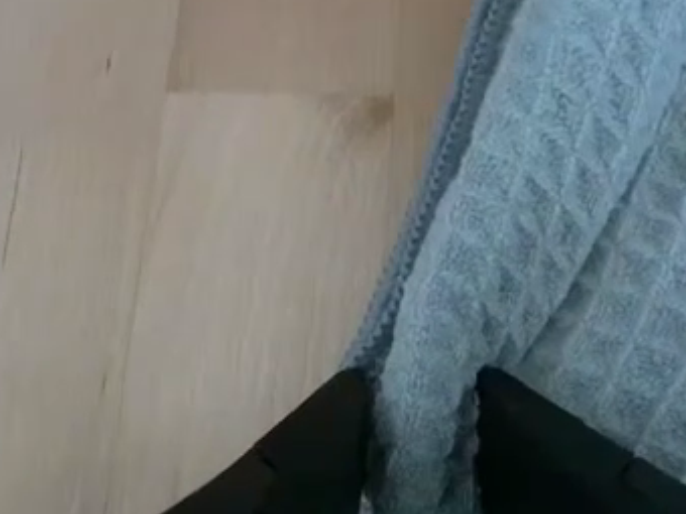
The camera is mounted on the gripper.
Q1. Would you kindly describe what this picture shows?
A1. The picture shows a black two-fingered gripper pinching a folded, light blue cloth with a waffle-like texture above a pale wooden surface.

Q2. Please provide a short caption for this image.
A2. Gripper holding a blue textured cloth

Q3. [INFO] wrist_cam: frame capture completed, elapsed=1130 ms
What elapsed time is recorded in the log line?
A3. 1130 ms

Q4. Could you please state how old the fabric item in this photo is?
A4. Its age cannot be determined from the photo.

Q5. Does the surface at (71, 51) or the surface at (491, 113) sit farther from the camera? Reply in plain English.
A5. From the camera's viewpoint, the farther of the surface at (71, 51) and the surface at (491, 113) is the surface at (71, 51).

